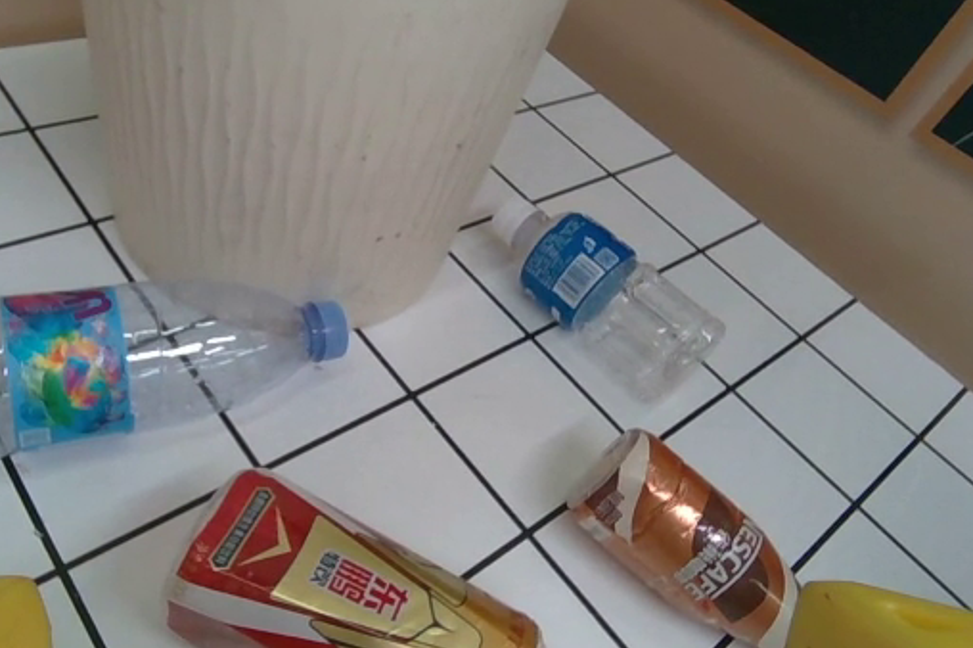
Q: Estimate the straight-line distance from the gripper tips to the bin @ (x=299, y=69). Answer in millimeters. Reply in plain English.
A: The distance from the fingertips to the bin @ (x=299, y=69) is 256 mm.
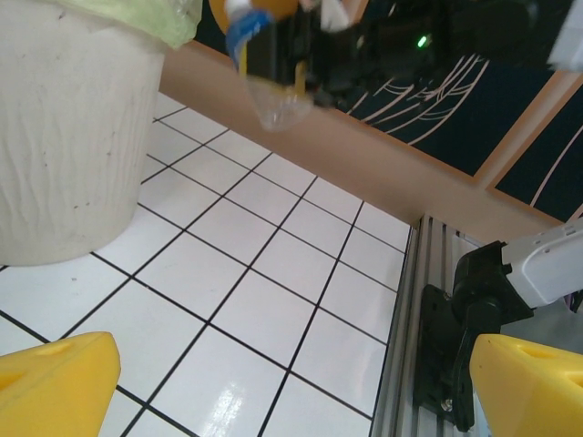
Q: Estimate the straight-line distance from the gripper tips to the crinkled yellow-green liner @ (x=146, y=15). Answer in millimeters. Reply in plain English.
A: The distance from the fingertips to the crinkled yellow-green liner @ (x=146, y=15) is 270 mm.
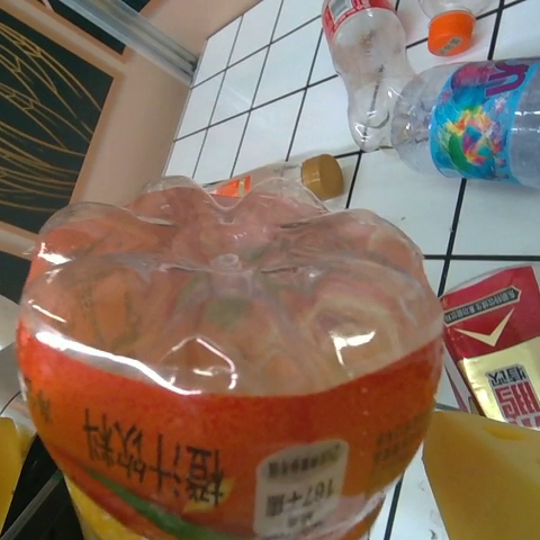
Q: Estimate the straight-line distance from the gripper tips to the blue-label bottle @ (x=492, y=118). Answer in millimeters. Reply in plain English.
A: The distance from the fingertips to the blue-label bottle @ (x=492, y=118) is 242 mm.
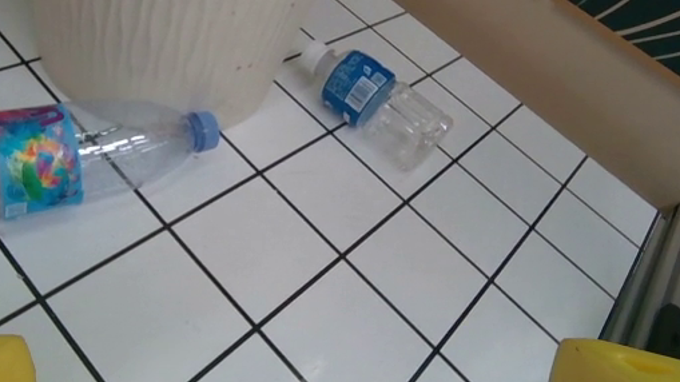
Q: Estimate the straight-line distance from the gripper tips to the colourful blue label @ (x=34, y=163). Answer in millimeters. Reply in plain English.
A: The distance from the fingertips to the colourful blue label @ (x=34, y=163) is 274 mm.
